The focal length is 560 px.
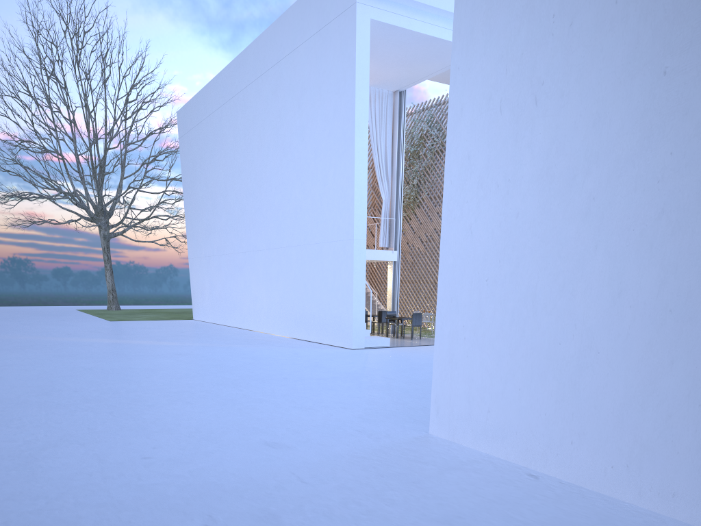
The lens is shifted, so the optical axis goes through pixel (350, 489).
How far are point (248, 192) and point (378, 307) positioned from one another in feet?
13.1

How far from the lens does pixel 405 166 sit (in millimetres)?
11503

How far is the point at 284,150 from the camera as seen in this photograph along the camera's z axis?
27.7 ft

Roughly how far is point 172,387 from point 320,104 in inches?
200

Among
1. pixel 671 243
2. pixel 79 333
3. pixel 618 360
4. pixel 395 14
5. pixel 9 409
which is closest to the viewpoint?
pixel 671 243

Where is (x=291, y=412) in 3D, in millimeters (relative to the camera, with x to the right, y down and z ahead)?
(-402, -528, 3867)

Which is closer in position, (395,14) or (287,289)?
(395,14)

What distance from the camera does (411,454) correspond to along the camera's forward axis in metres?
2.93

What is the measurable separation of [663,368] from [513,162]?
1175 millimetres

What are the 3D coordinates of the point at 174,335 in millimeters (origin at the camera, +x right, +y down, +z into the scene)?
(-2961, -2590, 9499)

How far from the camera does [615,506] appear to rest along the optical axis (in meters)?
2.26

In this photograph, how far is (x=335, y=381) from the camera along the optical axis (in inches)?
202

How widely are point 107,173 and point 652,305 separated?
17.6 metres

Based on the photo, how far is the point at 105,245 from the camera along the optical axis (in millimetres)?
17574

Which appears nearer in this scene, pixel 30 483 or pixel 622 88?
pixel 622 88

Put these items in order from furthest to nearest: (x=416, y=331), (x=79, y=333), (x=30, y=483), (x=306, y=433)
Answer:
(x=416, y=331) > (x=79, y=333) > (x=306, y=433) > (x=30, y=483)

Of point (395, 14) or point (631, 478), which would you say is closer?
point (631, 478)

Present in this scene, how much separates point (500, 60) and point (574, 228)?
88 cm

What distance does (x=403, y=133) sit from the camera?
917 centimetres

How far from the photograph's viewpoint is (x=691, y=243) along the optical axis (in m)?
1.93

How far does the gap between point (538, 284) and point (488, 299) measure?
31 centimetres

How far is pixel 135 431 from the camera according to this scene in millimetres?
3338

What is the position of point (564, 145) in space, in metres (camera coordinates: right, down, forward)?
(0.87, -1.39, 2.28)
